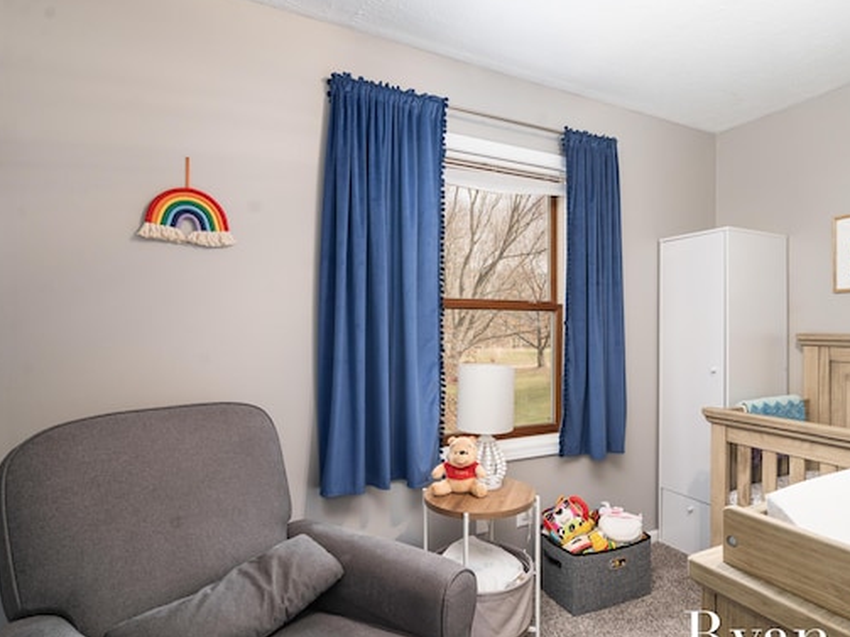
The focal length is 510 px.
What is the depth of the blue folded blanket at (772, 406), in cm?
262.8
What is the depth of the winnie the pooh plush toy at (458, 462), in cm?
204.1
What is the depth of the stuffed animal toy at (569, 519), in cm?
244.7
